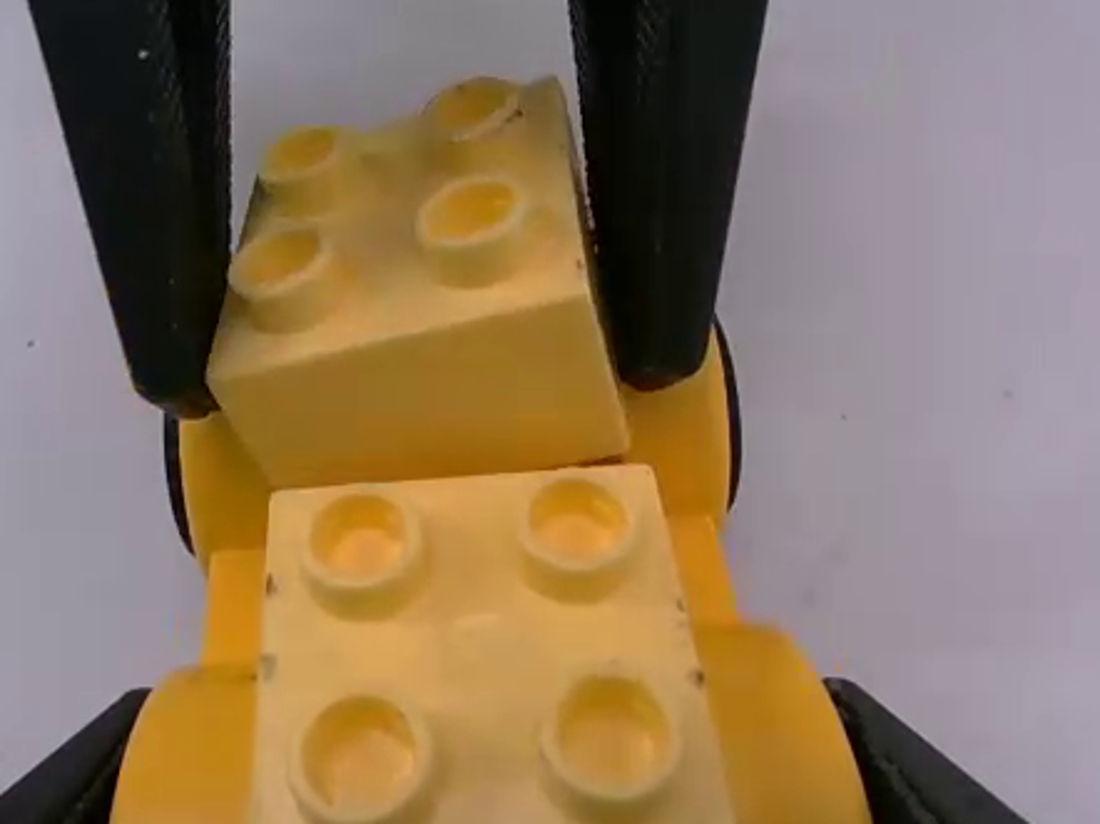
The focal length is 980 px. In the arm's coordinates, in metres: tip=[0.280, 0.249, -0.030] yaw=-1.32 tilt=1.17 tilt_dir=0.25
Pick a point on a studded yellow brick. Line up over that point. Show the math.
Studded yellow brick: pixel (429, 339)
Spot straight below the gripper: (487, 742)
Offset right in the picture ≈ -0.004 m
Offset up in the picture ≈ 0.023 m
Picture right, in the arm's axes = (cos(yaw), sin(yaw)) = (cos(-1.32), sin(-1.32)) = (0.248, -0.969)
Picture up, in the arm's axes = (-sin(yaw), cos(yaw)) = (0.969, 0.248)
Move = offset right · picture right + offset up · picture up = -0.004 · (0.248, -0.969) + 0.023 · (0.969, 0.248) = (0.021, 0.010) m
Goal = tip + move = (0.280, 0.249) + (0.021, 0.010) = (0.301, 0.259) m
Distance to move = √(0.021² + 0.010²) = 0.023 m
Lined up to begin with (within 0.02 m)? 0.023 ≥ 0.02, so no
